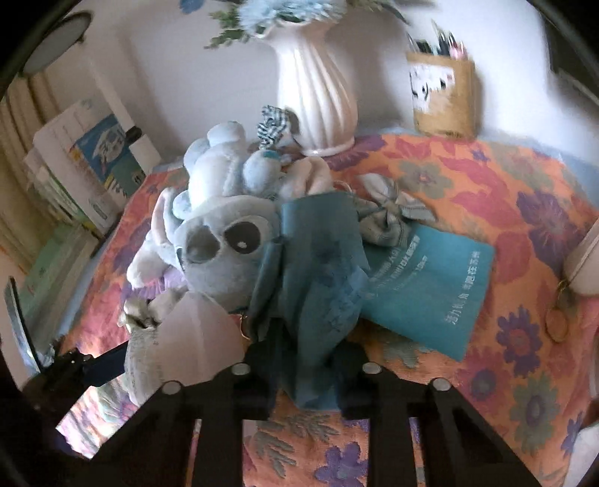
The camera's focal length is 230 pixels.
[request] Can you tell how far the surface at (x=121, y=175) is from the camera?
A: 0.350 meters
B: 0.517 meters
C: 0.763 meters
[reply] A
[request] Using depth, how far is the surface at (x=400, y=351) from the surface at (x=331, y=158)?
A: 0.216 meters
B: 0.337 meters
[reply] A
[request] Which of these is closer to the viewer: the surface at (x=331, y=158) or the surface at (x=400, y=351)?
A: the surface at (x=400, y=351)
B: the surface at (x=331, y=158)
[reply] A
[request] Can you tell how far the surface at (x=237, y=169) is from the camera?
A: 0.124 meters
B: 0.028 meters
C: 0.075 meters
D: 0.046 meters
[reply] A
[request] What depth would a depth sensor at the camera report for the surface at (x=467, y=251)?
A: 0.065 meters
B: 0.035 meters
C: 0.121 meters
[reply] C
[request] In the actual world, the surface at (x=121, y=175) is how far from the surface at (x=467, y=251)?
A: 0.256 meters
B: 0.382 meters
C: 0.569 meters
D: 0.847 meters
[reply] C
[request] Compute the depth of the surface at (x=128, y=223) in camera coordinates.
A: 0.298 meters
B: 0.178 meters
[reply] A
